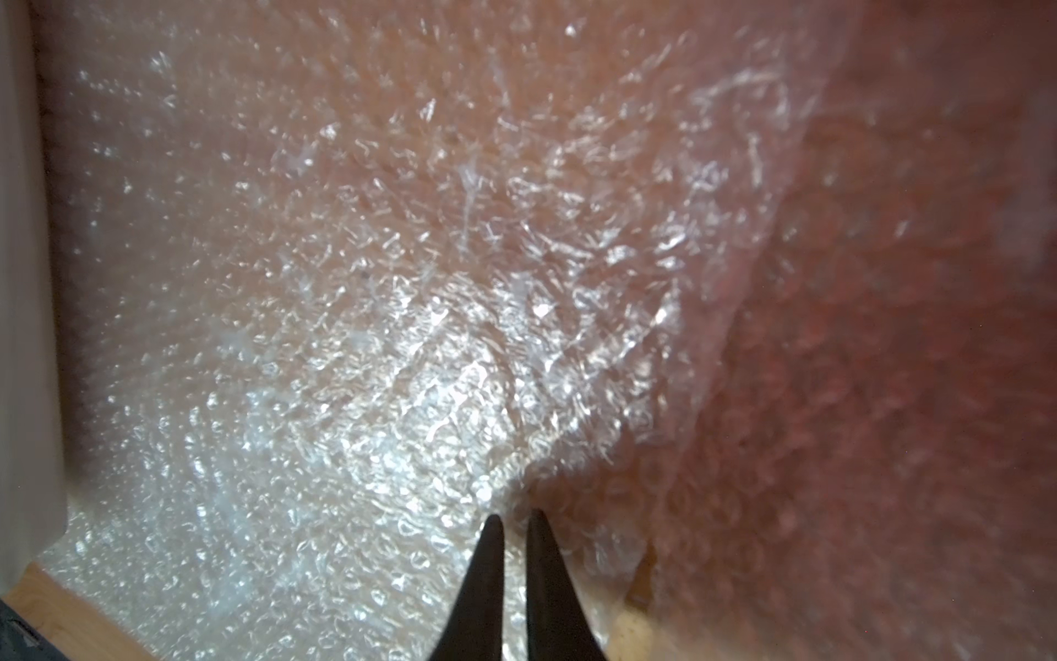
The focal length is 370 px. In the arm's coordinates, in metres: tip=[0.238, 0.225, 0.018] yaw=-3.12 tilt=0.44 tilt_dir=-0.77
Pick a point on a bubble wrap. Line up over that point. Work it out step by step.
Bubble wrap: at (413, 226)
Spot straight below the gripper: (523, 524)
Error right in the image ≈ -0.030 m
Error up in the image ≈ 0.073 m
Image right, in the arm's axes = (cos(yaw), sin(yaw)) = (cos(-3.12), sin(-3.12)) = (-1.000, -0.022)
Image up, in the arm's axes = (-sin(yaw), cos(yaw)) = (0.022, -1.000)
Move = error right * image right + error up * image up = -0.030 * (-1.000, -0.022) + 0.073 * (0.022, -1.000) = (0.032, -0.072) m
New position = tip + move = (0.238, 0.225) + (0.032, -0.072) = (0.270, 0.153) m
Distance to move = sqrt(0.032^2 + (-0.072)^2) = 0.079 m
Already lined up (within 0.02 m)? 0.079 >= 0.02, so no
